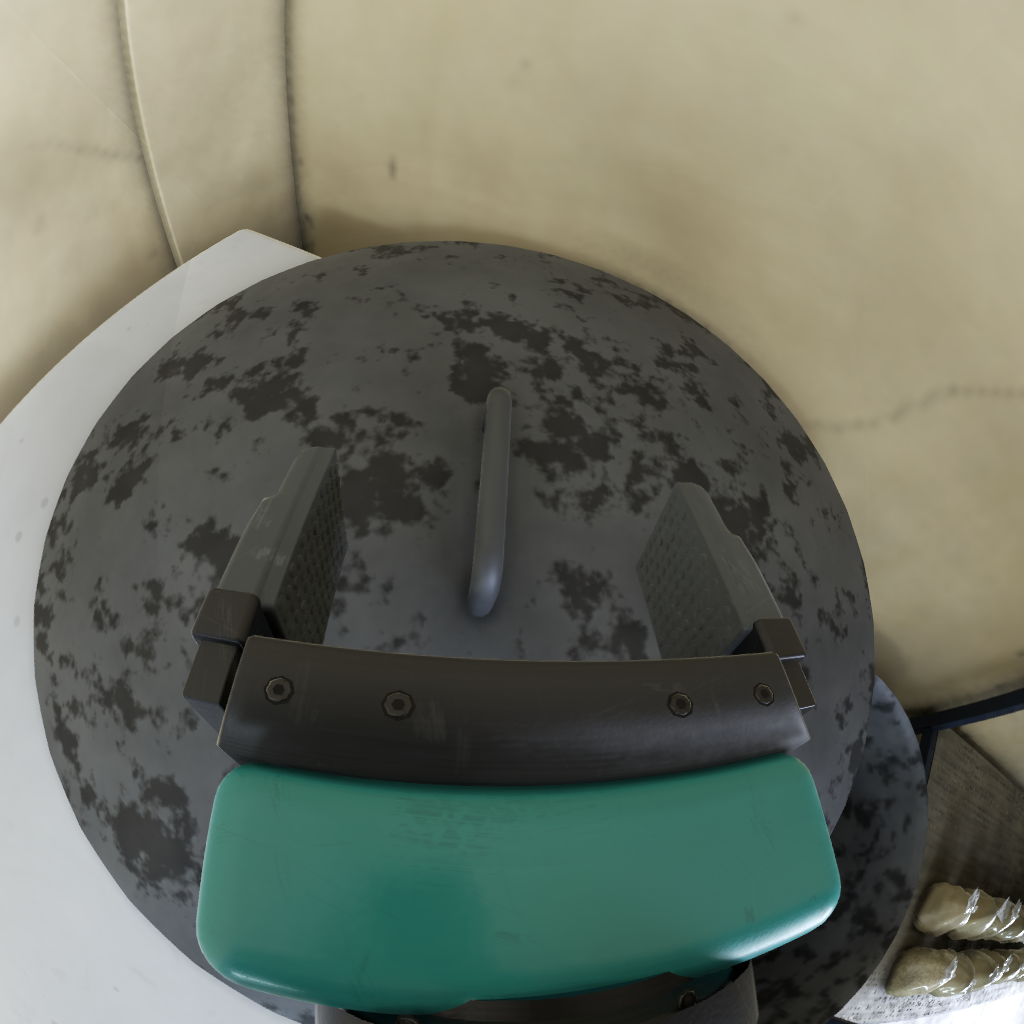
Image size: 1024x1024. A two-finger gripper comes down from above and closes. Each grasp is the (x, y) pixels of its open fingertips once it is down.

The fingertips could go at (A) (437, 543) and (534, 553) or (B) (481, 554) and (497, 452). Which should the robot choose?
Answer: A

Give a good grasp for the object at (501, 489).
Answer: [[455, 503], [523, 509]]

